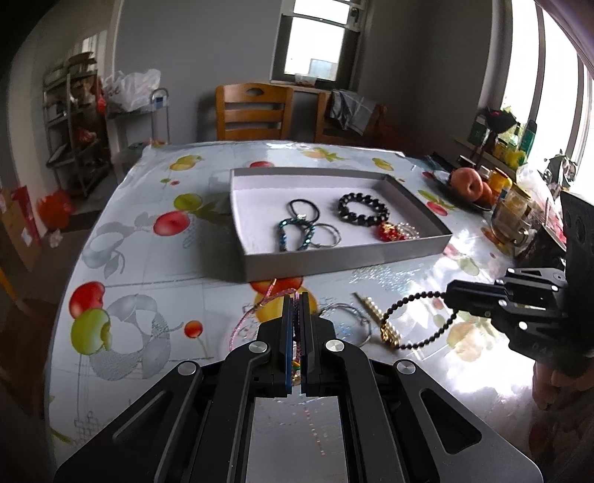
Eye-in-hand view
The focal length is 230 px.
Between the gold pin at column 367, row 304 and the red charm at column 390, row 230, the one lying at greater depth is the red charm.
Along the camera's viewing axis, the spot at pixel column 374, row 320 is 20.1 cm out.
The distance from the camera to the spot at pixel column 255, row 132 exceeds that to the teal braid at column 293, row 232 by 83.2 cm.
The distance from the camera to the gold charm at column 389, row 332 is 18.9 cm.
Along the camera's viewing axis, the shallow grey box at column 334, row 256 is 21.9 cm out.
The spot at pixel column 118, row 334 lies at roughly 14.4 cm from the camera.
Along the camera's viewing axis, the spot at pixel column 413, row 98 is 109.4 cm out.
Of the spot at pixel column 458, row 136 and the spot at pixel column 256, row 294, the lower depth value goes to the spot at pixel column 256, row 294.
